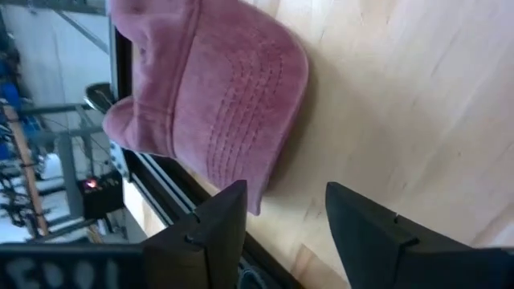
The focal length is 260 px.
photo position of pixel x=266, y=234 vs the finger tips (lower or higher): lower
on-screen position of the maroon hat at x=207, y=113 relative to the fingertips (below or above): above
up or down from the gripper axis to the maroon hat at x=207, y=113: up
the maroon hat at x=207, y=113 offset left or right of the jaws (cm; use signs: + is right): -4.2
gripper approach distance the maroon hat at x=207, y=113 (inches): 2.3
